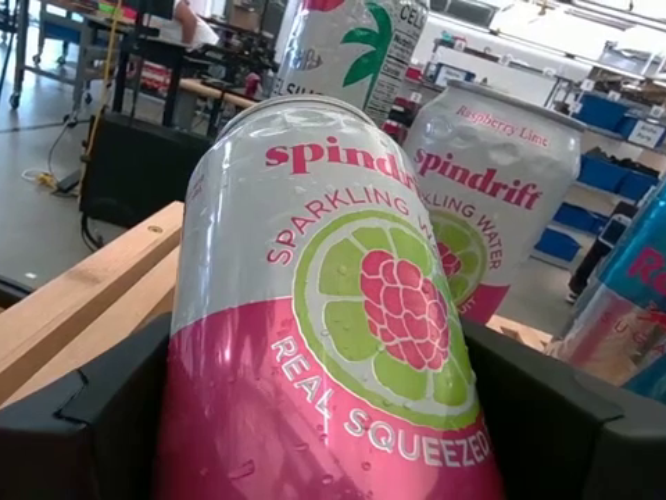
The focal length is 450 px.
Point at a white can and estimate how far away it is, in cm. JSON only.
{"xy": [354, 36], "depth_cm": 18.4}
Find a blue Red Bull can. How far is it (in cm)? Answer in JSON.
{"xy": [641, 339], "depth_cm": 19.0}
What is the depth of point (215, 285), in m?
0.083
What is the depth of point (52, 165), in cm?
295.4
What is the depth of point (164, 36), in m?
2.857
